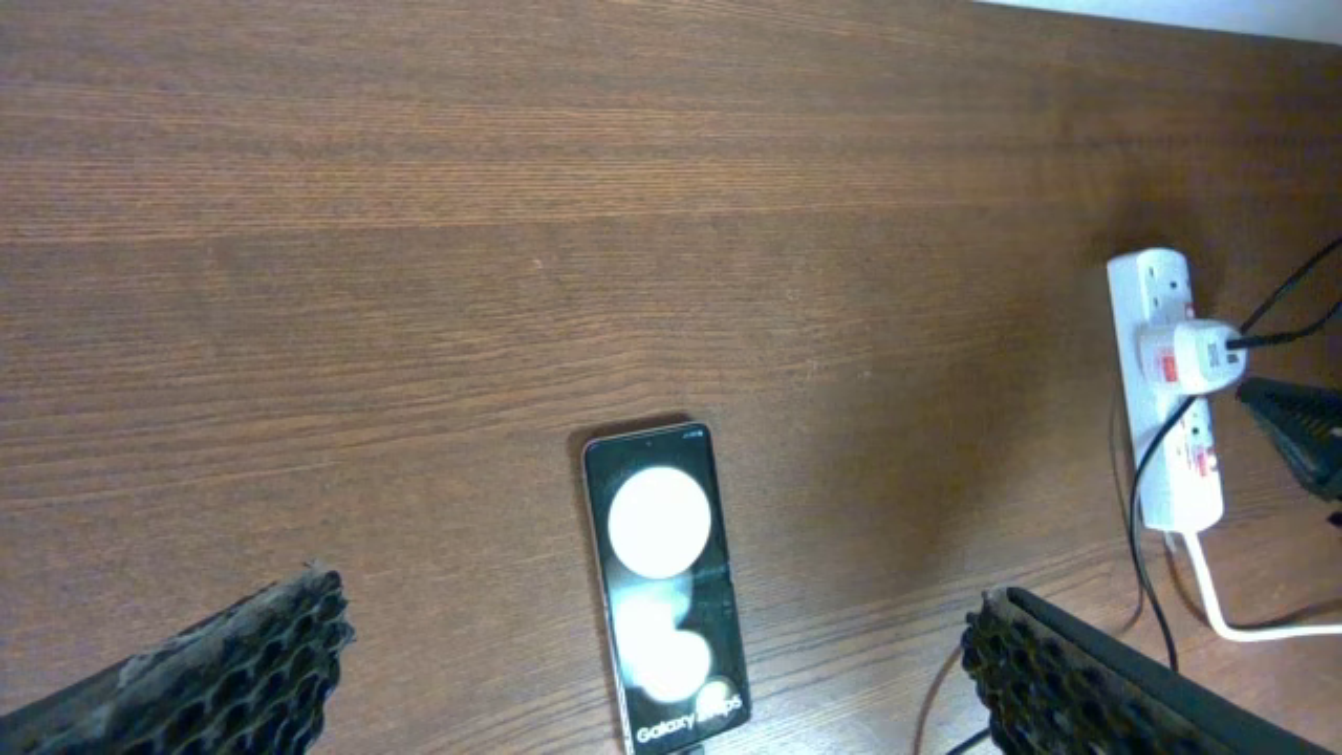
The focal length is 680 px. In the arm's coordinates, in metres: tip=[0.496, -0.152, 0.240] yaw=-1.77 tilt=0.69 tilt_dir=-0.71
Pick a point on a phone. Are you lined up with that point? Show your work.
Phone: pixel (655, 504)
Spot straight below the gripper: (474, 511)
Offset right in the picture ≈ 0.089 m
Offset up in the picture ≈ 0.003 m
Picture right, in the arm's axes = (cos(yaw), sin(yaw)) = (cos(-1.77), sin(-1.77)) = (-0.198, -0.980)
Picture up, in the arm's axes = (-sin(yaw), cos(yaw)) = (0.980, -0.198)
Move = offset right · picture right + offset up · picture up = 0.089 · (-0.198, -0.980) + 0.003 · (0.980, -0.198) = (-0.015, -0.088) m
New position = tip + move = (0.496, -0.152) + (-0.015, -0.088) = (0.481, -0.240) m
Length of the move = √((-0.015)² + (-0.088)²) = 0.089 m
Lined up (within 0.02 m)? 0.089 ≥ 0.02, so no
